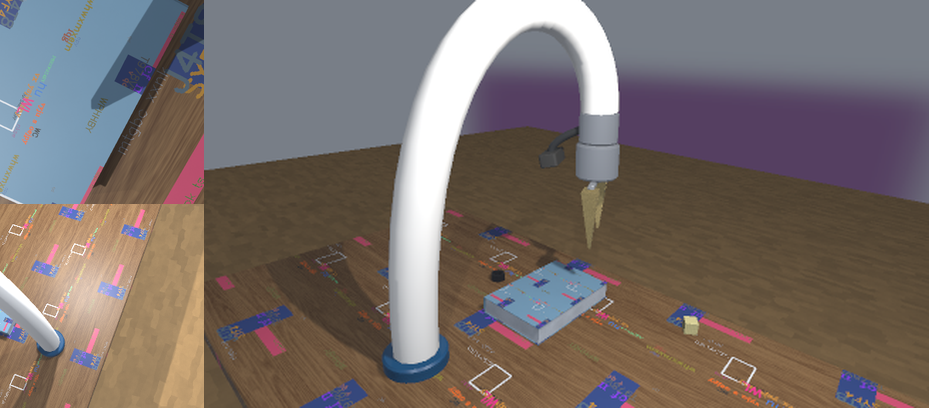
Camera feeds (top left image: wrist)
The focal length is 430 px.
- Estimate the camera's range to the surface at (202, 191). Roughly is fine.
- 0.25 m
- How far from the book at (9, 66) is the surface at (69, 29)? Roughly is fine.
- 0.03 m
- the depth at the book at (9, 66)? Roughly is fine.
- 0.21 m
